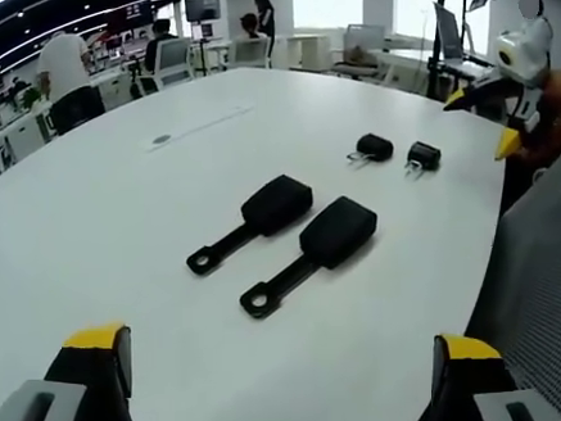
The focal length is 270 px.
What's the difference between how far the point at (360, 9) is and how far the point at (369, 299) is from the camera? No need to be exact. 3166 millimeters
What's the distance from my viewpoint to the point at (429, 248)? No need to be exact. 256 millimeters
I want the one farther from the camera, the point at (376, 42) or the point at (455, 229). the point at (376, 42)
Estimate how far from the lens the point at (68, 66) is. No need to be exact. 1524 millimeters
